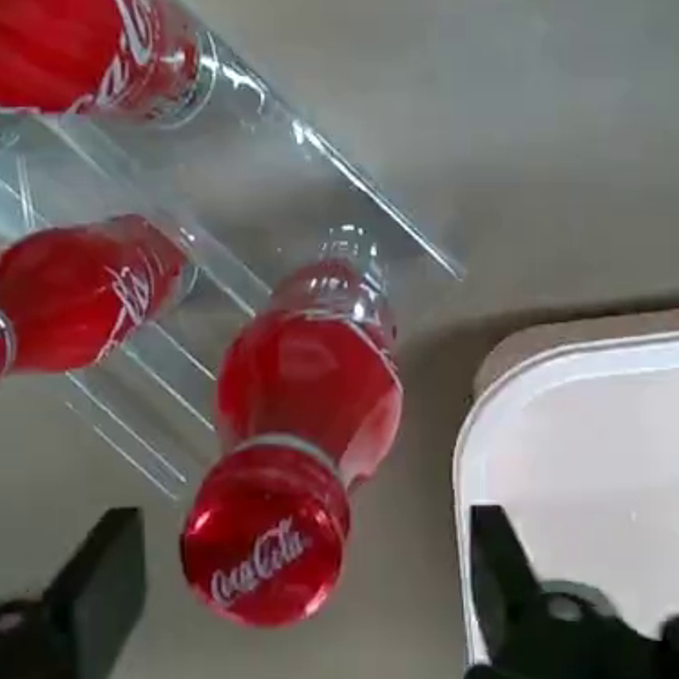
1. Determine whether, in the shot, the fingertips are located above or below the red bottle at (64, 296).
Below.
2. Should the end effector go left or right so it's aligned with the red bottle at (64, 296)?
Left.
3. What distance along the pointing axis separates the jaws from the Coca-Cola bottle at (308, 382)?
0.8 cm.
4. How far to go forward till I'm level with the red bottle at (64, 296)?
8.1 cm.
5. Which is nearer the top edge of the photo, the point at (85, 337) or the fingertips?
The point at (85, 337).
